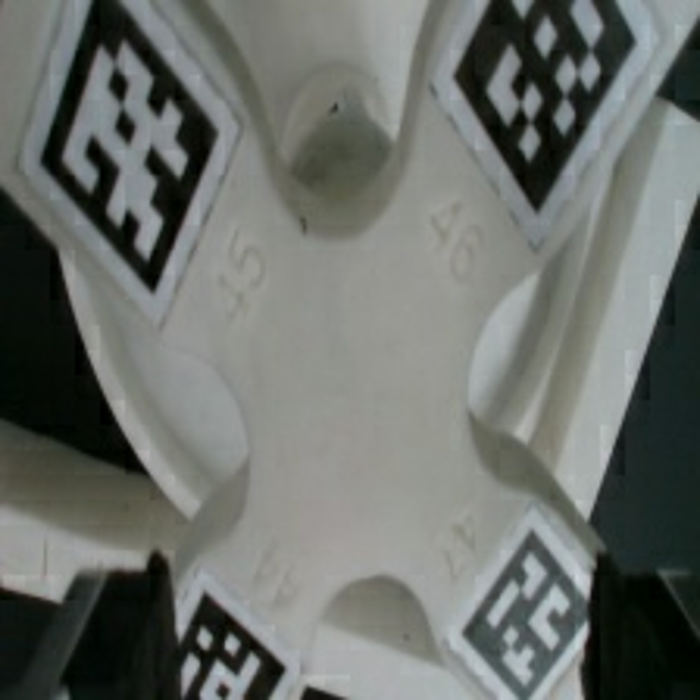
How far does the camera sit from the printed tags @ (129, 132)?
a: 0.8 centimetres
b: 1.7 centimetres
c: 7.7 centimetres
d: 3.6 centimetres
c: 7.7 centimetres
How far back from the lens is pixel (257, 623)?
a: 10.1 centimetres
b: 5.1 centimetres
a: 10.1 centimetres
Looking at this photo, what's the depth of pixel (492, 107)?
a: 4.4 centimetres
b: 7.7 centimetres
b: 7.7 centimetres
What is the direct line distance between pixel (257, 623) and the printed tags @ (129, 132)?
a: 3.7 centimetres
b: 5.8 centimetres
b: 5.8 centimetres
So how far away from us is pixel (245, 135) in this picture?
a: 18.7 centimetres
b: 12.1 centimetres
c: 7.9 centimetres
c: 7.9 centimetres
